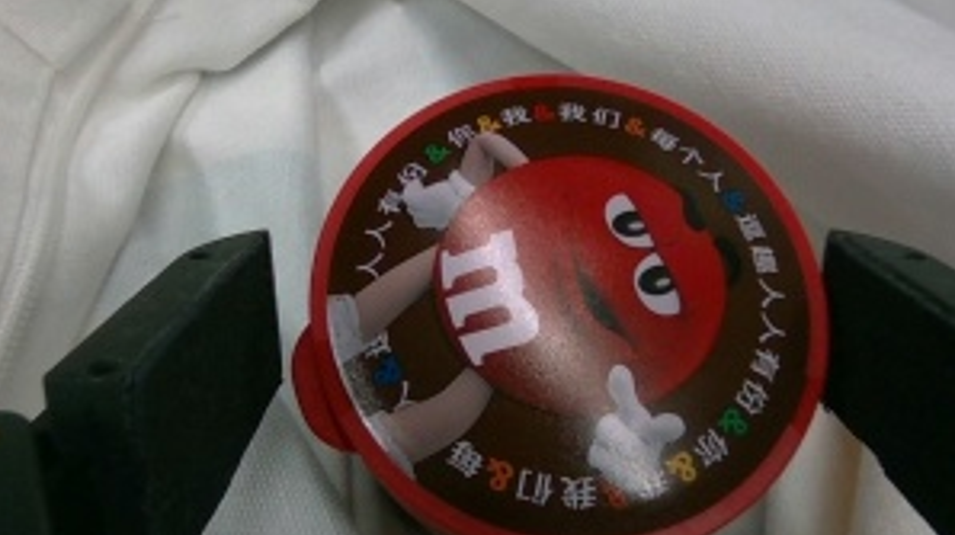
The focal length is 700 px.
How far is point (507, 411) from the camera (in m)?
0.08
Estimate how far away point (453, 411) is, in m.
0.08
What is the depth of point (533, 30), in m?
0.15
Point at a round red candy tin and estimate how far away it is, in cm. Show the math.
Pixel: (559, 357)
Endpoints: (316, 269), (821, 376)
Apparent span = sqrt((821 - 316)**2 + (376 - 269)**2) = 516 px
Physical span ~ 6.2 cm
Distance from the camera = focal length * physical span / apparent span = 700 * 6.2 / 516 = 8.4 cm
